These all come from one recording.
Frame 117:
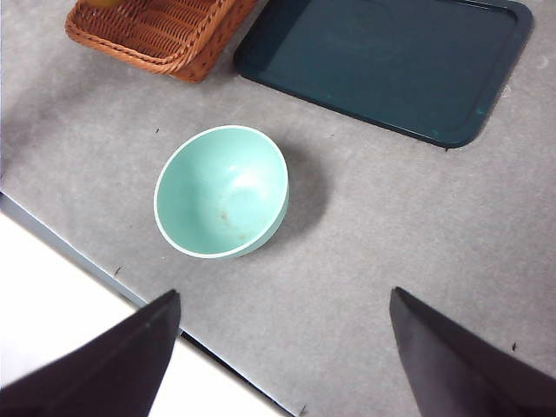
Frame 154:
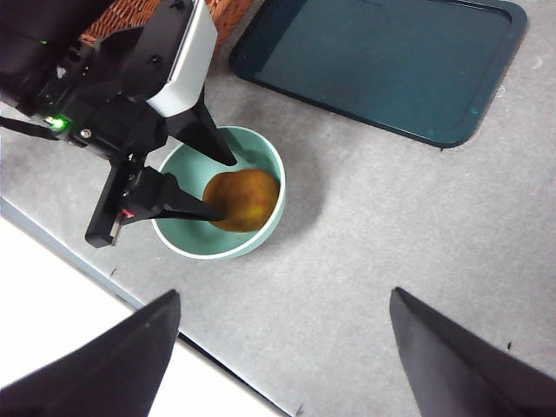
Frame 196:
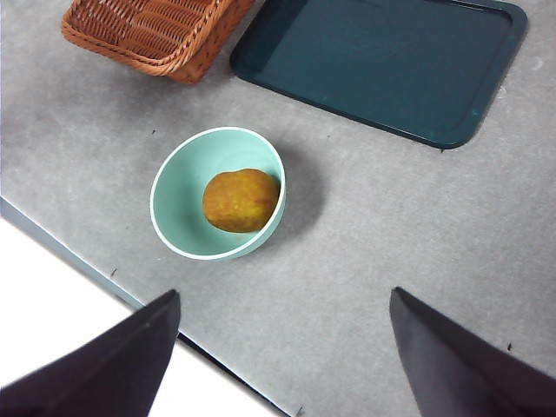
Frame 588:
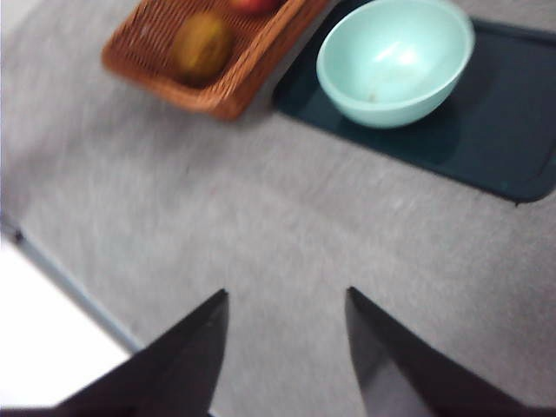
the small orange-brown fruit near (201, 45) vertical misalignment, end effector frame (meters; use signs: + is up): 0.081
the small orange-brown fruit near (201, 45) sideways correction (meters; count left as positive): 0.088
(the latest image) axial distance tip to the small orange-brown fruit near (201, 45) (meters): 0.340
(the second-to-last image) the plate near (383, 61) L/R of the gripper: right
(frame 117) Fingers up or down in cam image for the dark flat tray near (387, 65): up
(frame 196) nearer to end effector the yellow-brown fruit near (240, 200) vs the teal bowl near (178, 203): yellow-brown fruit
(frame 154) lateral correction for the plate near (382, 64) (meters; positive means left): -0.096
